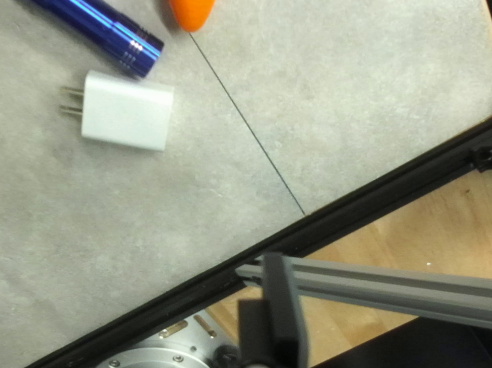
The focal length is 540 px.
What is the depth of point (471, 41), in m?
0.341
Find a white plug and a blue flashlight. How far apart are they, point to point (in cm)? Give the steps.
White plug: pixel (124, 112), depth ≈ 32.5 cm
Blue flashlight: pixel (114, 35), depth ≈ 30.5 cm
Offset across the image ≈ 3.8 cm
Depth offset = 32.5 − 30.5 = 2.0 cm
Straight-line distance = √(offset across the image² + depth offset²) = √(3.8² + 2.0²) = 4.3 cm
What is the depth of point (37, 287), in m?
0.425
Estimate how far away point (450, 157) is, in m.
0.370
